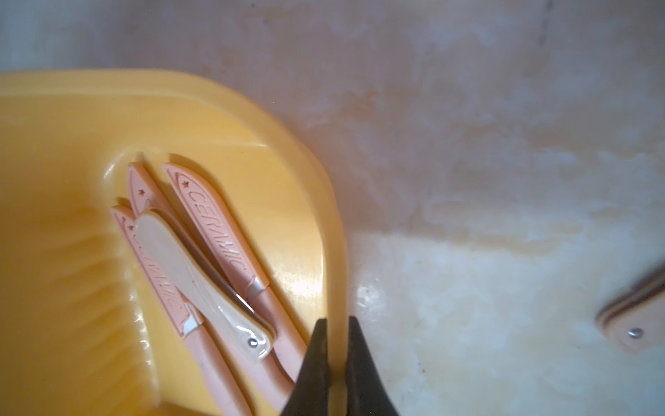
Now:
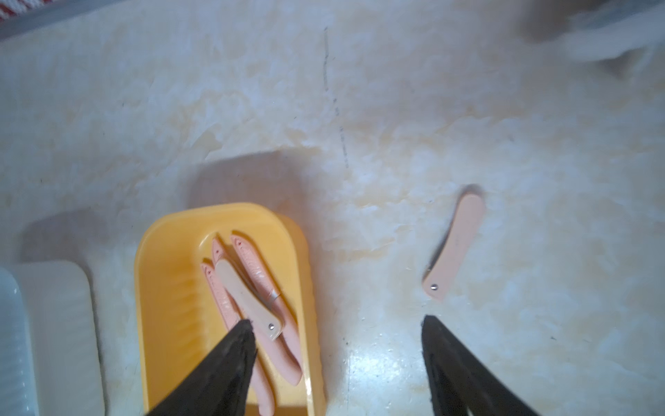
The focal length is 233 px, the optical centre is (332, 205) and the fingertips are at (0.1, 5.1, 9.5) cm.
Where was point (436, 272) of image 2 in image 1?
[650, 311]
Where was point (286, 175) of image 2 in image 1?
[382, 28]
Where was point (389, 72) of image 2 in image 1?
out of view
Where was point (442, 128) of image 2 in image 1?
out of view
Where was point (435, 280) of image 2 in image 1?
[643, 324]
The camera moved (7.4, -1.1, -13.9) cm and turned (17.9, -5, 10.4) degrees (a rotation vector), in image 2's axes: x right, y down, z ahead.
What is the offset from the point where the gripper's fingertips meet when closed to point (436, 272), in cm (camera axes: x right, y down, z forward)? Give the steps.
Match in image 1: (650, 311)
Lens distortion: small
Corrected for the turn = (650, 311) rotated by (-17.9, 5, -10.4) degrees = (821, 353)
Disparity in x = 821 - 436 = 385 px
Pixels from centre = 821 - 332 = 489 px
Depth = (focal length × move right - pixels from centre × move ahead) / disparity = (233 × 7.4 - 489 × (-13.9)) / 385 = (1724.2 - (-6797.1)) / 385 = 8521.3 / 385 = 22.1 cm
Right of the camera ≈ 9.8 cm
Down from the camera ≈ 5.9 cm
From the fingertips = (right, down, depth) - fingertips = (9.8, 5.9, 22.1) - (0.1, 5.1, 9.5) = (9.7, 0.8, 12.6) cm
Between the fingers? no
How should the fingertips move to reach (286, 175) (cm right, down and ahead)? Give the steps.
Match in image 1: (382, 28)
Lens distortion: small
Corrected for the turn = (382, 28) rotated by (-17.9, 5, -10.4) degrees = (372, 115)
Disparity in x = 372 - 286 = 86 px
Pixels from centre = 372 - 332 = 40 px
Depth = (focal length × move right - pixels from centre × move ahead) / disparity = (233 × 7.4 - 40 × (-13.9)) / 86 = (1724.2 - (-556)) / 86 = 2280.2 / 86 = 26.5 cm
Right of the camera ≈ -5.2 cm
Down from the camera ≈ -3.2 cm
From the fingertips = (right, down, depth) - fingertips = (-5.2, -3.2, 26.5) - (0.1, 5.1, 9.5) = (-5.3, -8.3, 17.0) cm
Between the fingers? no
